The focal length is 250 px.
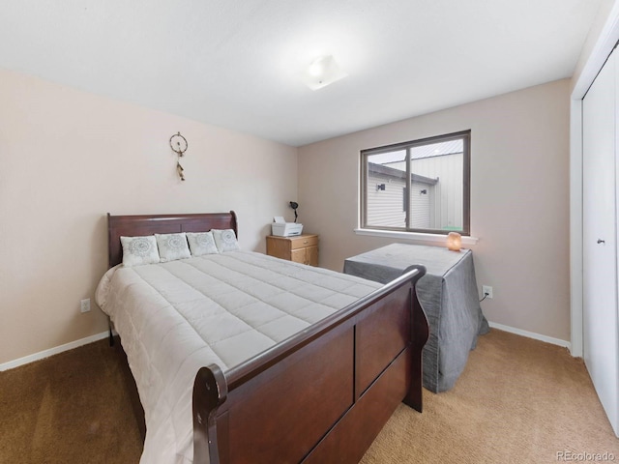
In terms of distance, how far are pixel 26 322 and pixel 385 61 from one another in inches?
141

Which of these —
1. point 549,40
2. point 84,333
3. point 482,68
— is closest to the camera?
point 549,40

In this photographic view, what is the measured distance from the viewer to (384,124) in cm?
329

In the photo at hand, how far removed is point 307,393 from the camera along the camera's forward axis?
887 millimetres

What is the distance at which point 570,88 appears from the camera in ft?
6.87

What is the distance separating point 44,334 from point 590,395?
13.6 feet

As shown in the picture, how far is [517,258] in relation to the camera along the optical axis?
7.89 ft

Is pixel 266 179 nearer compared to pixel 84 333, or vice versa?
pixel 84 333

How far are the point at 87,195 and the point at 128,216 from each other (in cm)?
36

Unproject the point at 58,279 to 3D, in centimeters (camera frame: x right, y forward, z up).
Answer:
(-223, 225, -43)

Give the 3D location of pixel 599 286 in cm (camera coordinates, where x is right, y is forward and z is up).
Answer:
(187, 163, -35)

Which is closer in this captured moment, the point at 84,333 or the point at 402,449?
the point at 402,449

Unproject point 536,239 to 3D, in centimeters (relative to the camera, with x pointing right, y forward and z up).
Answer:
(207, 231, -7)

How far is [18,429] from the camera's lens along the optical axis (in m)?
1.44

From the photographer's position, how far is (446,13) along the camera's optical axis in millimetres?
1445

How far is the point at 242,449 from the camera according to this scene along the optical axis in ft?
2.30

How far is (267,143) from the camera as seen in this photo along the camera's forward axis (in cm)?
398

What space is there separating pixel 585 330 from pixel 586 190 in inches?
42.0

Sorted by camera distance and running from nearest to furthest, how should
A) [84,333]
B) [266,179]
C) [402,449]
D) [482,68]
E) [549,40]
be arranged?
[402,449], [549,40], [482,68], [84,333], [266,179]

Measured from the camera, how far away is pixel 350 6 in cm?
139

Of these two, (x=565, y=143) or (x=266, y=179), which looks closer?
(x=565, y=143)

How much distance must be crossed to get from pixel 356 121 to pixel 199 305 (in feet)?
9.22

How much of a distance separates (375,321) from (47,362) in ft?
8.97
